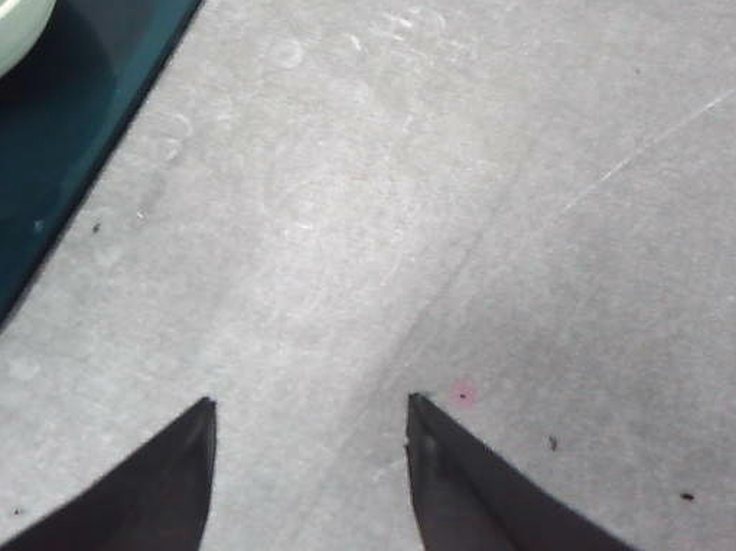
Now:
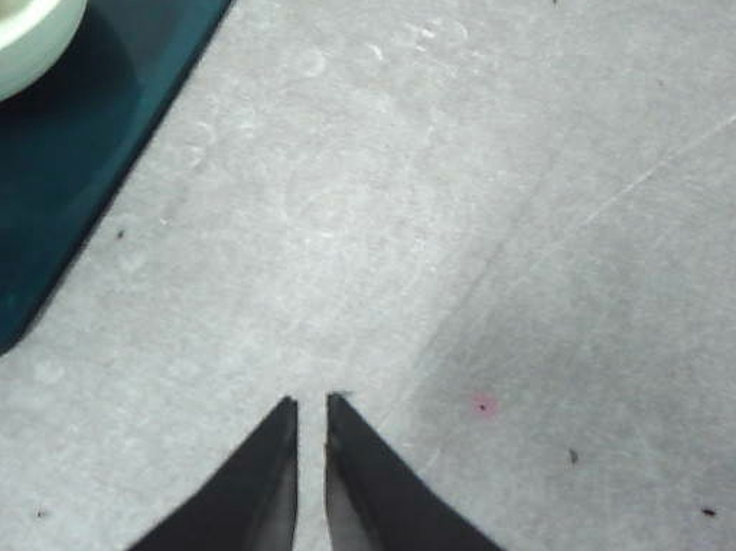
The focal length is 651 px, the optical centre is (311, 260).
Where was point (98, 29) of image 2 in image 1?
[73, 18]
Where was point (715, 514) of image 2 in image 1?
[693, 498]
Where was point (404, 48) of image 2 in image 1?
[382, 37]
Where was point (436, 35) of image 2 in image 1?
[414, 24]
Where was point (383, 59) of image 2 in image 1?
[360, 49]
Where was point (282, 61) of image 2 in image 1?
[259, 51]
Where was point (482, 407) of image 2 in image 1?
[462, 396]
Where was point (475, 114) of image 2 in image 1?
[453, 104]
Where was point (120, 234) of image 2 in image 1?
[96, 228]
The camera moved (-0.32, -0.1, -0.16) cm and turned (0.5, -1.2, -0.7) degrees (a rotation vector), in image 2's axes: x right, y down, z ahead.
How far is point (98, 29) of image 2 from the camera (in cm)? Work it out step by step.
Same point in image 1: (73, 18)
Lens distortion: small
With the camera's turn undone = (73, 18) rotated by (-0.5, 1.2, 0.7) degrees = (92, 23)
Parallax in x = 92 - 98 = -6 px, too small to triangulate
Estimated depth ~ 29.3 cm
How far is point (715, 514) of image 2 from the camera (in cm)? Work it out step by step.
Same point in image 1: (693, 498)
Lens distortion: small
With the camera's turn undone = (693, 498) rotated by (-0.5, 1.2, 0.7) degrees = (710, 512)
Parallax in x = 710 - 715 = -5 px, too small to triangulate
Estimated depth ~ 24.3 cm
